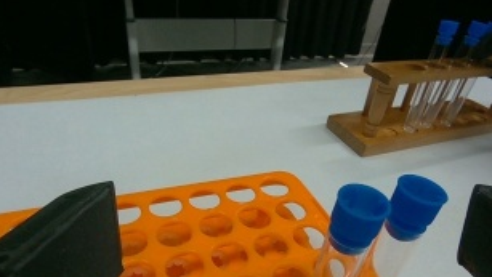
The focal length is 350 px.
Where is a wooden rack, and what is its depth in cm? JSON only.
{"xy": [371, 130], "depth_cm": 35.4}
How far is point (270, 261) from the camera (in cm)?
17.1
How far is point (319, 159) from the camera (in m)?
0.343
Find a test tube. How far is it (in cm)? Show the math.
Position in the image: (361, 210)
Edge pixels: (319, 255), (359, 269)
Span in the image = √((359 - 319)² + (269 - 255)²) = 42 px
Physical span ≈ 1.4 cm
Depth = focal length × physical span / span in the image = 350 × 1.4 / 42 = 11.7 cm
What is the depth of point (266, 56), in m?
2.368
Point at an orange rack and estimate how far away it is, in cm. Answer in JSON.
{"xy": [221, 237], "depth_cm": 18.1}
